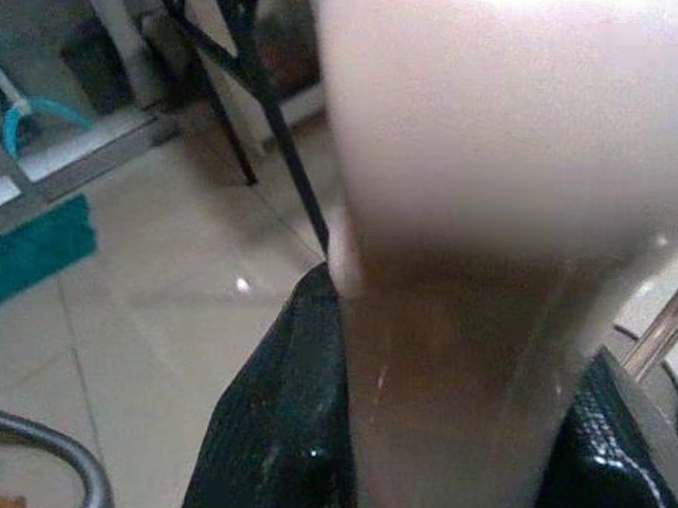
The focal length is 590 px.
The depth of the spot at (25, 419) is 1.062 metres.
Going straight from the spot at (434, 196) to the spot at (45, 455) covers 1.170 metres.
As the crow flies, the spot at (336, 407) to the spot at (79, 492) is 1.073 metres.
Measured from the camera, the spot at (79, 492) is 0.978 metres away.
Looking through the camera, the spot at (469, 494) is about 0.061 metres away.
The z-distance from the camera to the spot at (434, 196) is 0.064 metres.
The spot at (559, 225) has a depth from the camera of 0.063 metres.
